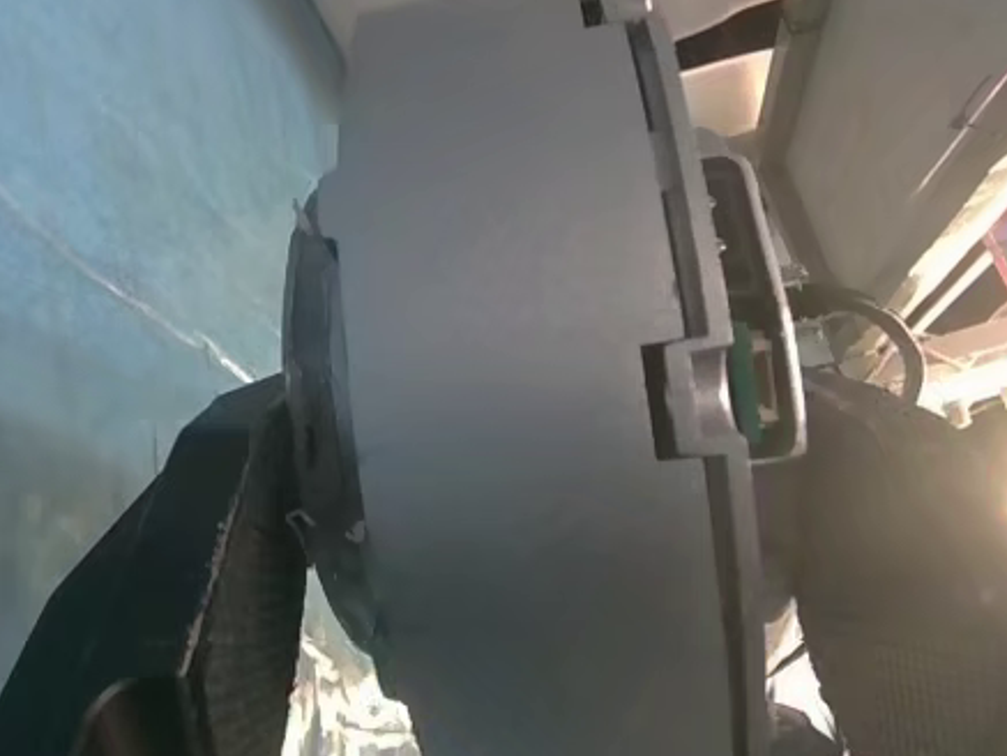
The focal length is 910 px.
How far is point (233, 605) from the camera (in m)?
0.07
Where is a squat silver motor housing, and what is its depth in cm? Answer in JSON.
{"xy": [521, 452], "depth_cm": 7.7}
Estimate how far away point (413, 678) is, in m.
0.08
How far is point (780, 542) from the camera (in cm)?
9.2
